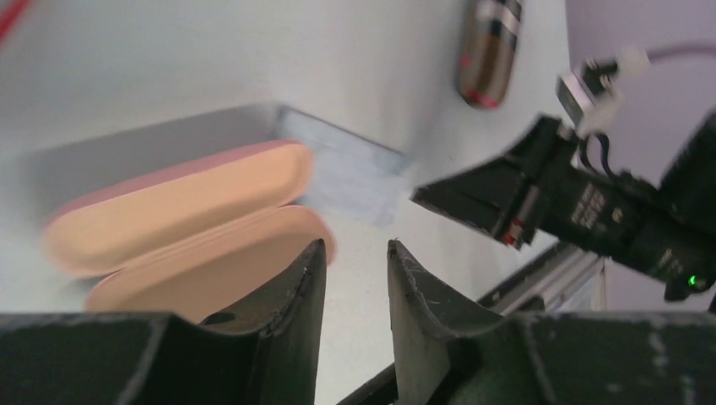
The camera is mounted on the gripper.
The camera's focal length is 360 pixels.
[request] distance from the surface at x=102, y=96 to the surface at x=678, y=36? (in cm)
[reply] 63.5 cm.
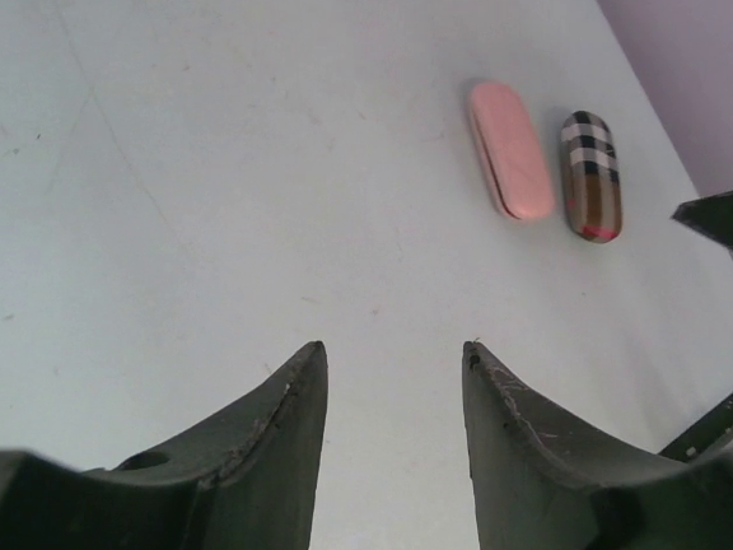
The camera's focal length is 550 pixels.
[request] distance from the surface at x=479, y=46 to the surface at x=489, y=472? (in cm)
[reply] 63.2 cm.
